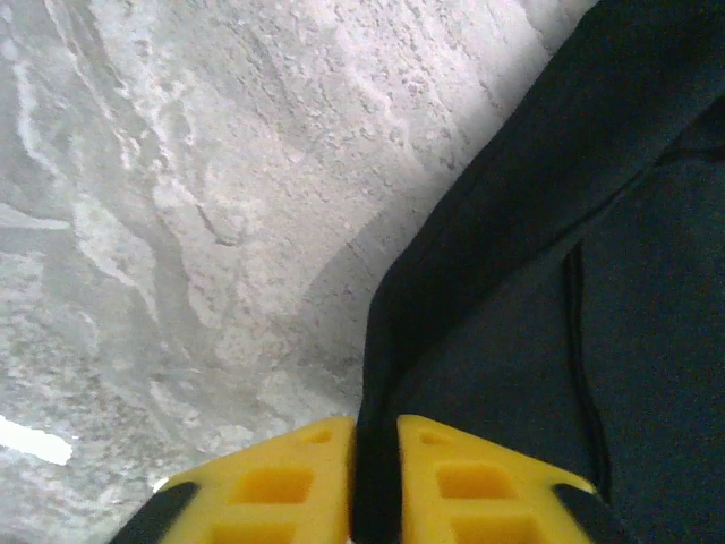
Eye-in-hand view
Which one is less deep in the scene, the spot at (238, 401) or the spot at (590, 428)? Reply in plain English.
That would be the spot at (238, 401).

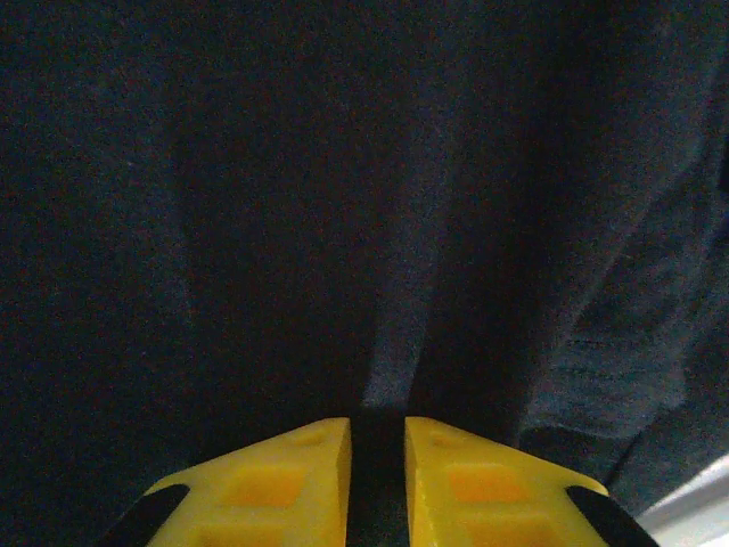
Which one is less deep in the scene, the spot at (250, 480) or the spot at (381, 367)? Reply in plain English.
That would be the spot at (250, 480).

